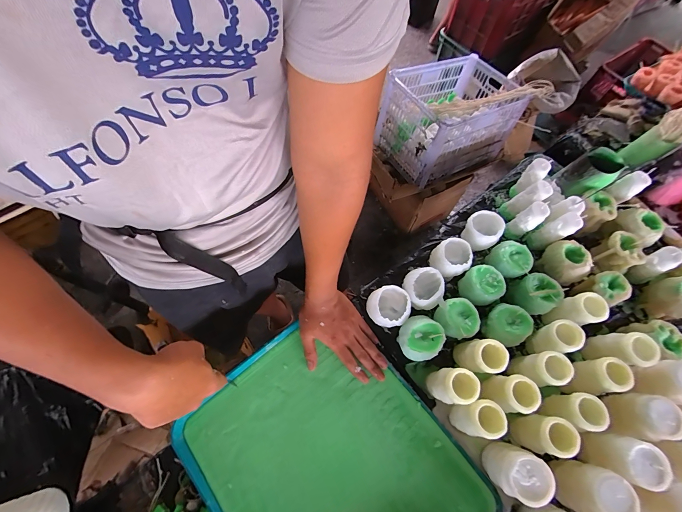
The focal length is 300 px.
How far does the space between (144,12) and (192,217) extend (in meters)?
0.180

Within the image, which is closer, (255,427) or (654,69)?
(255,427)

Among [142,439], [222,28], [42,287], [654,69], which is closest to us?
[222,28]

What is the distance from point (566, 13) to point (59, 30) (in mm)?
1986

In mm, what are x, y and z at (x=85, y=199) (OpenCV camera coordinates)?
(-200, -45, 237)

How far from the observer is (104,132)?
0.220 meters

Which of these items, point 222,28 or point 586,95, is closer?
point 222,28

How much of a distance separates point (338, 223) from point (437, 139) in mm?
618

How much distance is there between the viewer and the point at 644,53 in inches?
53.02

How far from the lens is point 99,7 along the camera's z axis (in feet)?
0.562

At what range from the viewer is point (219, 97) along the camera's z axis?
0.259 m

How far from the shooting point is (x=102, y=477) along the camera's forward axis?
67.7 cm

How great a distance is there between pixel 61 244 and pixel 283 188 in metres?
0.281

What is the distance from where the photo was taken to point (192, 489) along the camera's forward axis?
0.454 metres

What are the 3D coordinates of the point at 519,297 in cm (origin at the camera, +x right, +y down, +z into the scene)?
(33.8, 7.9, 57.2)

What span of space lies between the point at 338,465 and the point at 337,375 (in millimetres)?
132

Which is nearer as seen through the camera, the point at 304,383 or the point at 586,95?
the point at 304,383

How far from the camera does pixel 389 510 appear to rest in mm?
458

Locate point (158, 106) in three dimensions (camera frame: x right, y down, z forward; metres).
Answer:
(-0.147, -0.120, 0.242)

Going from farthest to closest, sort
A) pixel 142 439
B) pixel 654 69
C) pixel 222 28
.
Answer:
pixel 654 69
pixel 142 439
pixel 222 28

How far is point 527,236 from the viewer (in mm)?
669

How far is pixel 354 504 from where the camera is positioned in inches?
18.03

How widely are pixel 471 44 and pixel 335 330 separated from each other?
1.573 m
